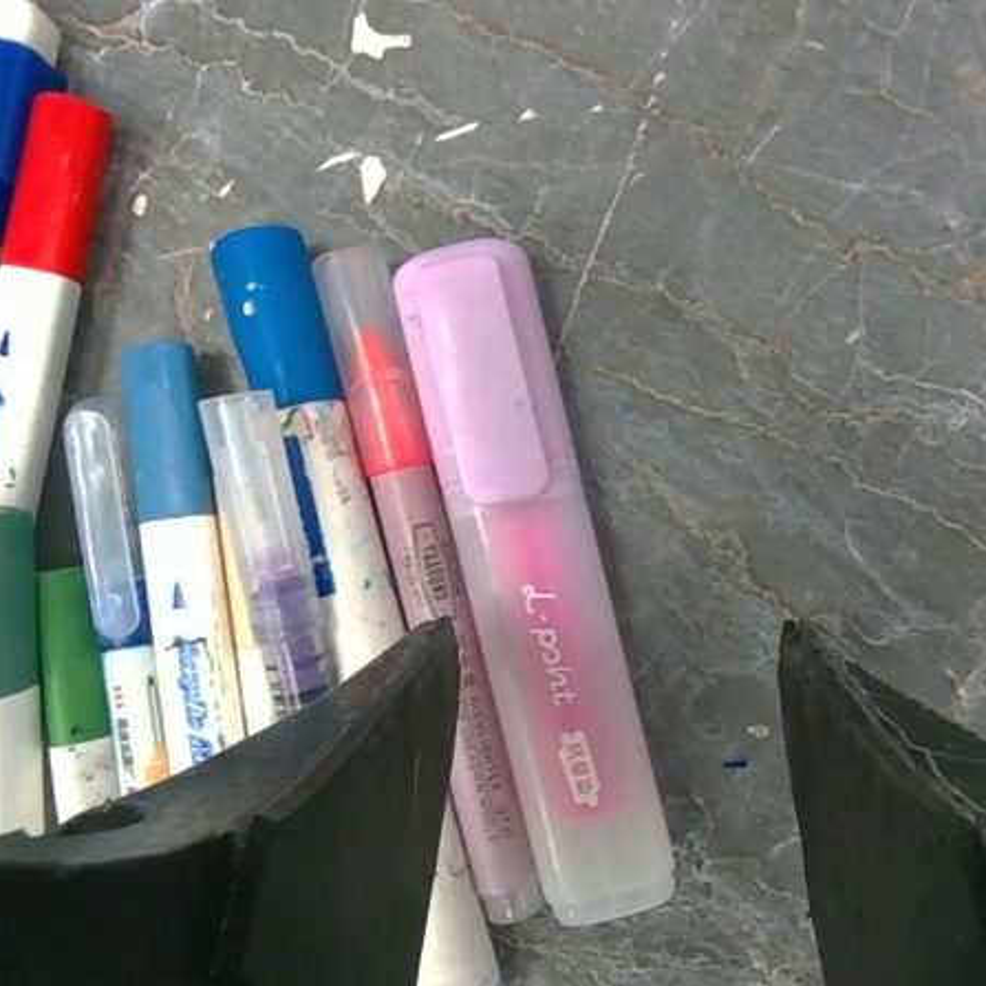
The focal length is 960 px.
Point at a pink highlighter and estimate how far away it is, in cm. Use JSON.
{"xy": [499, 435], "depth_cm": 15.6}
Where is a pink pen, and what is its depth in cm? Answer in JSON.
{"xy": [349, 270], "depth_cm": 16.5}
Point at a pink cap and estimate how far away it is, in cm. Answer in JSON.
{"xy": [459, 285], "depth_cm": 15.7}
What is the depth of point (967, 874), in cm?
6.8
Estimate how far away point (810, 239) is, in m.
0.17
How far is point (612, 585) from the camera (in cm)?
17.3
